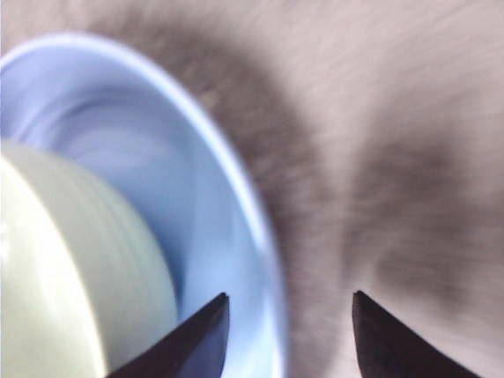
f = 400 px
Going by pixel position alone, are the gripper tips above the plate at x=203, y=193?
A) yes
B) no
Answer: B
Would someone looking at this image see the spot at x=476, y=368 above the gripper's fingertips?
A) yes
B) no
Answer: B
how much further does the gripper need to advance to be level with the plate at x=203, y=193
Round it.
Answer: 2 inches
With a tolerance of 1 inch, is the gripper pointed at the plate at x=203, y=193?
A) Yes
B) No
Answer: B
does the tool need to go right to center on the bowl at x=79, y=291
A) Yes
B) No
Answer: B
